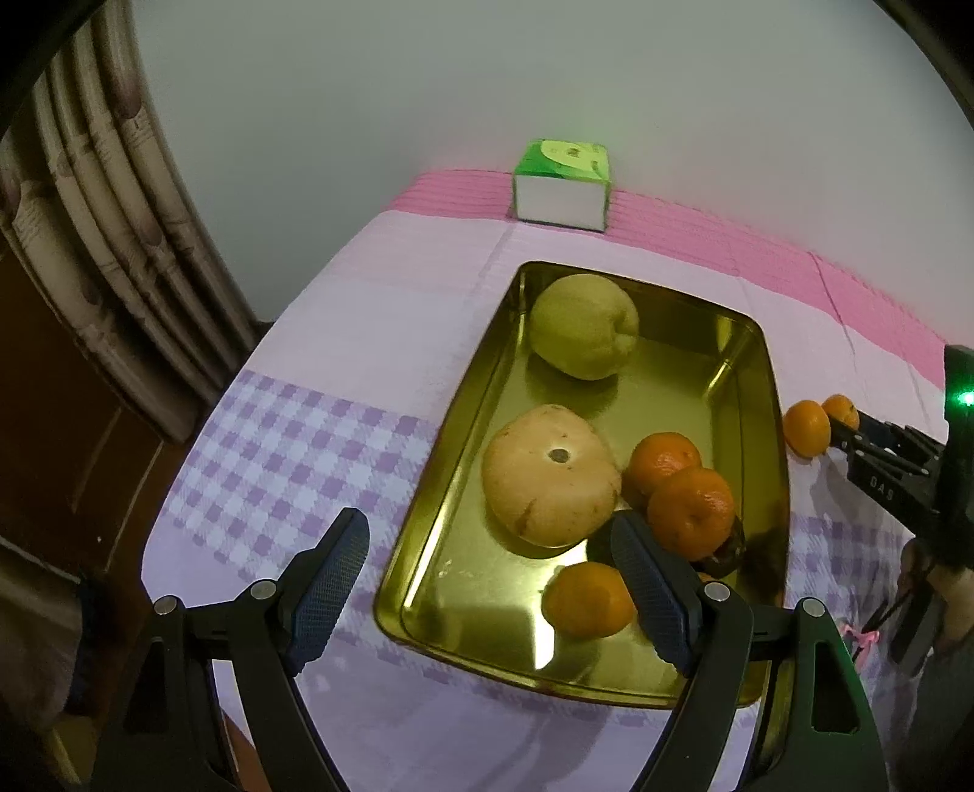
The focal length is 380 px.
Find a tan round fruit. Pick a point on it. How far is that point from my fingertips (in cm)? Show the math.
Where the fingertips would meet: at (487, 509), depth: about 13.1 cm
Tan round fruit: at (553, 482), depth: about 15.0 cm
Forward = object depth - fingertip depth = 15.0 - 13.1 = 1.9 cm
Right of the fingertips: about 2.7 cm
Down from the fingertips: about -0.6 cm
Distance = sqrt(forward^2 + right^2 + down^2) = sqrt(1.9^2 + 2.7^2 + (-0.6)^2) = 3.4 cm
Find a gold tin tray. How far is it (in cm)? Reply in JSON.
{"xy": [461, 590], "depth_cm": 17.2}
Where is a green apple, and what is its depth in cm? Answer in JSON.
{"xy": [583, 323], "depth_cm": 19.7}
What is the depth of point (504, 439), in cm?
16.8
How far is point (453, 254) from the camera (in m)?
0.32
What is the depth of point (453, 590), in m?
0.17
